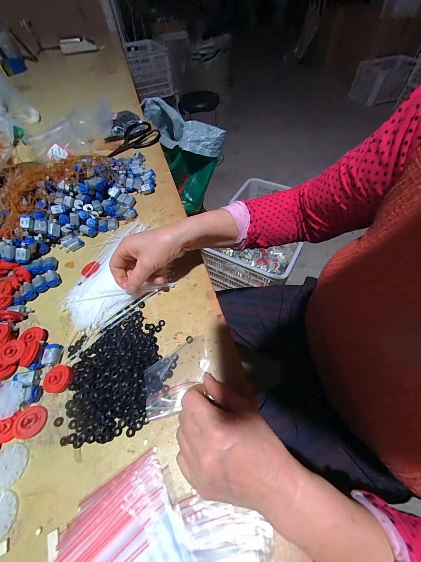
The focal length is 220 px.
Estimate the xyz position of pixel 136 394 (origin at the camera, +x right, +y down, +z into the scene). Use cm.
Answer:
(-8.9, 13.6, 26.7)

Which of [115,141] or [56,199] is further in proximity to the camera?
[115,141]

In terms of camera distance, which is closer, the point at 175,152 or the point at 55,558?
the point at 55,558

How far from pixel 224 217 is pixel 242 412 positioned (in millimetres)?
249

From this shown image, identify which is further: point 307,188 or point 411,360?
point 307,188

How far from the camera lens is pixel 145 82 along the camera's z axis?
178.7 cm

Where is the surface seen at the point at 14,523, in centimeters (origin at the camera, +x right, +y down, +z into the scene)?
(-19.3, 23.8, 22.5)

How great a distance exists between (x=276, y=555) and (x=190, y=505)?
0.085 m

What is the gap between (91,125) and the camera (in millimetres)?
605

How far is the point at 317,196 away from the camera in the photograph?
30.6cm

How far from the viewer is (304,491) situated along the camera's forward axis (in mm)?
190

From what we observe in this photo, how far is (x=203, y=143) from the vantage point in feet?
2.231

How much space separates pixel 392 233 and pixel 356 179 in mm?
86

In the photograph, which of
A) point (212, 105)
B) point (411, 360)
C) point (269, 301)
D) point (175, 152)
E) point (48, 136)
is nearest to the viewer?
point (411, 360)

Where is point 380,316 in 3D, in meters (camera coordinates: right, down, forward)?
(0.163, 0.033, 0.206)

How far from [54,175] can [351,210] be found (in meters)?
0.561

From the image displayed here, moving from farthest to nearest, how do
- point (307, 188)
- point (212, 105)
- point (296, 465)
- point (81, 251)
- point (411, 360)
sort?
1. point (212, 105)
2. point (81, 251)
3. point (307, 188)
4. point (296, 465)
5. point (411, 360)

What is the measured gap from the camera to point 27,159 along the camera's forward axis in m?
0.588

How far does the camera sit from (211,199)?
1.663 m

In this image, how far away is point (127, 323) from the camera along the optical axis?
328 millimetres

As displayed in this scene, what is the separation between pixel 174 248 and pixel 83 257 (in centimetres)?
22.5

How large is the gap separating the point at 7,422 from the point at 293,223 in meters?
0.473

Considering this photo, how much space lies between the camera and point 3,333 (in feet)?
1.041
